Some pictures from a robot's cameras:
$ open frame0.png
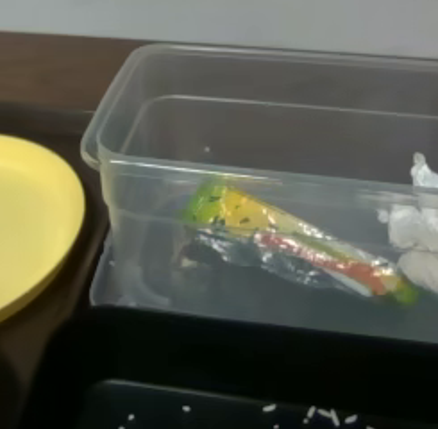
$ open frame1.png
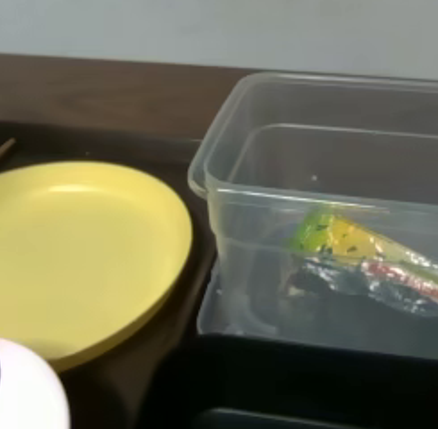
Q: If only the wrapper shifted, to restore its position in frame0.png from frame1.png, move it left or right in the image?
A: left
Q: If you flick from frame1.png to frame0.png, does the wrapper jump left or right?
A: left
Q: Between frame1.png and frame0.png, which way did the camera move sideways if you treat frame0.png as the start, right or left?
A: left
